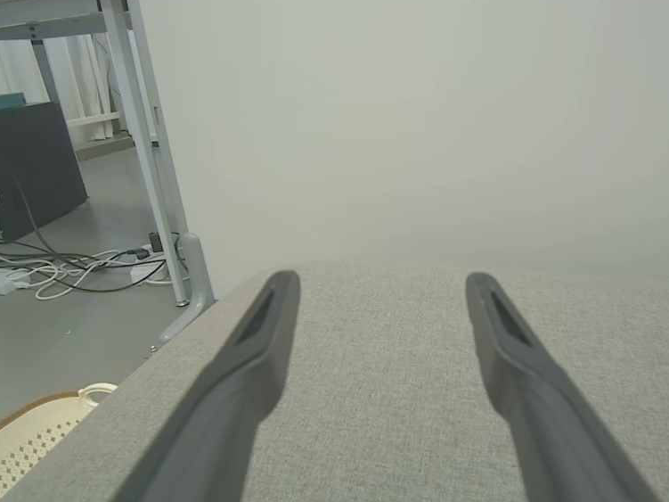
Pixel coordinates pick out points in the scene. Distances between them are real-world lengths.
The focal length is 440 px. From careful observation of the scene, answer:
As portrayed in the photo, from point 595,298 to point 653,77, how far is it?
15.34 inches

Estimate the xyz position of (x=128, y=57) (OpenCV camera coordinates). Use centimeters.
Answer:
(-40.9, -38.9, 93.1)

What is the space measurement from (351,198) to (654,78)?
1.655 ft

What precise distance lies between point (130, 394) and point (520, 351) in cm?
34.4

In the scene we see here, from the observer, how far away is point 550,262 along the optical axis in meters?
0.69

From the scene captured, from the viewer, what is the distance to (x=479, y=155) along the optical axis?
67.9 centimetres

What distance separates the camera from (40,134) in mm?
1809

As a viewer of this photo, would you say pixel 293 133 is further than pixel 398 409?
Yes

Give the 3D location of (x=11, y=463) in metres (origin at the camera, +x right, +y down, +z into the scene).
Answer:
(-0.438, 0.289, 0.633)

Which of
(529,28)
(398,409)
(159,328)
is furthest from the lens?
(159,328)

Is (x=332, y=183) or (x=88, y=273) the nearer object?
(x=332, y=183)

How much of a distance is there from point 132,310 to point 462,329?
1043mm

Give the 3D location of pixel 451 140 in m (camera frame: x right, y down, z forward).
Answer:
(0.190, -0.179, 0.687)

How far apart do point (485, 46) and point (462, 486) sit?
60.0 cm

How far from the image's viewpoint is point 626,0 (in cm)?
52.4

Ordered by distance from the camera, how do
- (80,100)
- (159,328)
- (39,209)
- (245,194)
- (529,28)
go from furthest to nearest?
(80,100) → (39,209) → (159,328) → (245,194) → (529,28)

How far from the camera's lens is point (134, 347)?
1036 mm

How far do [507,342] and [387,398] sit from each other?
228mm

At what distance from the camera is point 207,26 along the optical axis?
778mm

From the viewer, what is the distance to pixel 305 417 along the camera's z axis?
288 mm

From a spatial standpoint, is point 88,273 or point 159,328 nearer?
point 159,328

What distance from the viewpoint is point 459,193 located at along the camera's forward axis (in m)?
0.72

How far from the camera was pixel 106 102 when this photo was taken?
3281mm
